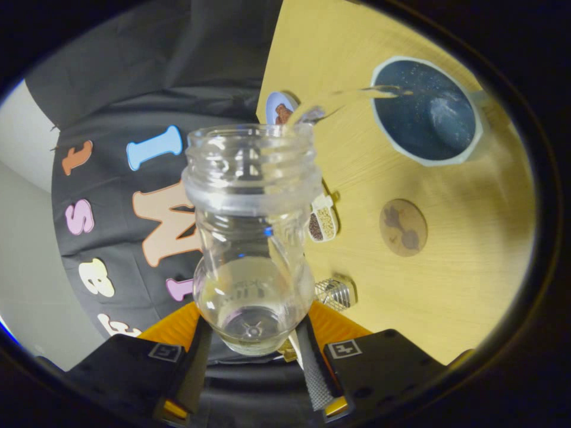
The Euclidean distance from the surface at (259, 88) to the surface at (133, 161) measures 73 centimetres.
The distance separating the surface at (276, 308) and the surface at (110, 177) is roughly 99 centimetres.
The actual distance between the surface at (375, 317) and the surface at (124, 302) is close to 102 centimetres.
